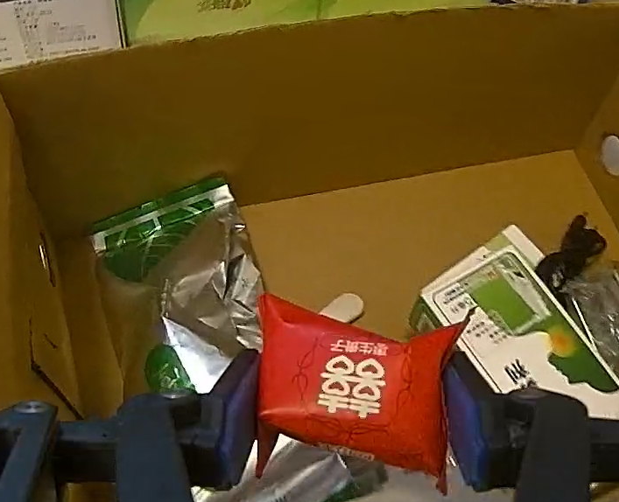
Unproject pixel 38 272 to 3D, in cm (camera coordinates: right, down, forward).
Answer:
(-11.5, 1.0, 26.1)

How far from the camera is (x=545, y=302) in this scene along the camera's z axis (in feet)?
0.913

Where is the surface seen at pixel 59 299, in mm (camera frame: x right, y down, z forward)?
(-122, 25, 302)

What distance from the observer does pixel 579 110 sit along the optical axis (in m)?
0.359

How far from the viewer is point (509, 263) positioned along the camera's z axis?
11.35 inches

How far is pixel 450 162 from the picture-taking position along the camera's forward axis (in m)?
0.373

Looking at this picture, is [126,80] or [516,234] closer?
[126,80]

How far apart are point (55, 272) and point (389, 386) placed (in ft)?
0.738

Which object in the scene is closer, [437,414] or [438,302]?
[437,414]

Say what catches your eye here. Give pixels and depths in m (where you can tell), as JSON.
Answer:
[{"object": "black cable", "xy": [578, 245]}, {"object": "silver-and-green pouch", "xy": [192, 262], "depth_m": 0.296}, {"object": "red packet", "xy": [354, 393], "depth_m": 0.137}, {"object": "green-and-white carton", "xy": [508, 324], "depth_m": 0.272}, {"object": "open cardboard box", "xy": [279, 104], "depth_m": 0.293}]

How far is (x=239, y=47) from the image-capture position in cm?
25.7

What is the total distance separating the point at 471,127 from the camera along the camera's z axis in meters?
0.349

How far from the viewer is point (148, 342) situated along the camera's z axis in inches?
10.27

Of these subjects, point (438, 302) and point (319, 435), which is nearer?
point (319, 435)

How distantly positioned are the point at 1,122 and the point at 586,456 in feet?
0.756

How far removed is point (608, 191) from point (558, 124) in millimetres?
53

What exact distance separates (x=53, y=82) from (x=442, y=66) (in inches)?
6.95

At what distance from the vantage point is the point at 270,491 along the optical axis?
0.744 feet
